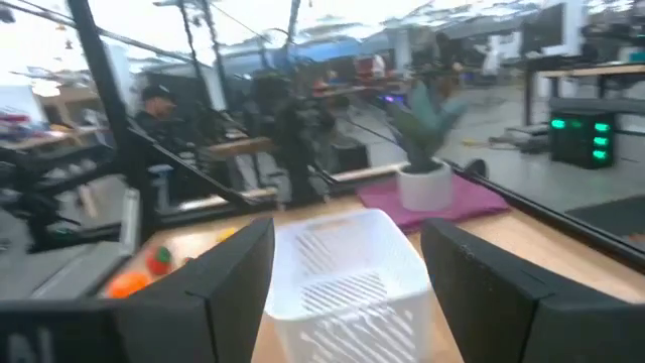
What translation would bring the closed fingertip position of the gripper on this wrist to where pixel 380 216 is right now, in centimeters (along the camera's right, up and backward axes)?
(7.0, -3.1, -34.0)

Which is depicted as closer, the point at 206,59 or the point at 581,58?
the point at 206,59

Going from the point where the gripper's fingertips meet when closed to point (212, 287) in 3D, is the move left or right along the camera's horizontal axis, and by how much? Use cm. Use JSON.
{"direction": "left", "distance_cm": 3.1}

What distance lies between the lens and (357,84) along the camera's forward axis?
4.04m

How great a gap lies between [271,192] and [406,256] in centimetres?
53.9

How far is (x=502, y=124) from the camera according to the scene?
3974 mm

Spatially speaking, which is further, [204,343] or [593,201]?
[593,201]

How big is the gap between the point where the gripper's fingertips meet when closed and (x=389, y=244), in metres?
0.34

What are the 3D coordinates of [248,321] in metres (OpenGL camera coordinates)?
(-0.018, -0.034, -0.078)

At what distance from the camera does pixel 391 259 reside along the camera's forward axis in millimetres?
437

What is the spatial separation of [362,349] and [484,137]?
4.28 m

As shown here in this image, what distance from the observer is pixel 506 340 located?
2.64 inches

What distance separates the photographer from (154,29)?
8.238 feet

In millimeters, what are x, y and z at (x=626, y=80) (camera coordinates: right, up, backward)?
(2839, 926, -3026)

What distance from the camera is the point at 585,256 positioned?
42.0cm

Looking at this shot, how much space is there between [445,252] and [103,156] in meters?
0.90

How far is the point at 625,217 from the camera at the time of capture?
2.03 metres

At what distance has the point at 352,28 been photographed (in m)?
3.84

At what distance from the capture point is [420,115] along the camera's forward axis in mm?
589

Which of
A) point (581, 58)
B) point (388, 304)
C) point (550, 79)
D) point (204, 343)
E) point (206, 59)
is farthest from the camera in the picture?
point (550, 79)

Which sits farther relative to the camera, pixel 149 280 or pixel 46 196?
pixel 46 196

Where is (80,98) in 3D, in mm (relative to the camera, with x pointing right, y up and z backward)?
(-2540, 854, -3409)

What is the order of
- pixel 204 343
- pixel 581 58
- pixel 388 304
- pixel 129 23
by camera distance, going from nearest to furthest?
pixel 204 343, pixel 388 304, pixel 129 23, pixel 581 58

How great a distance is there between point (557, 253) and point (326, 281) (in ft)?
1.03

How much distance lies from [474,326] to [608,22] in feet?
13.40

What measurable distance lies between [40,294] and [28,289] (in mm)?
186

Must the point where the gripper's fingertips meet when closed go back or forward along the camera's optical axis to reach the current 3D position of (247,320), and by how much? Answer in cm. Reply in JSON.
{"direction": "back", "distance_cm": 3.1}
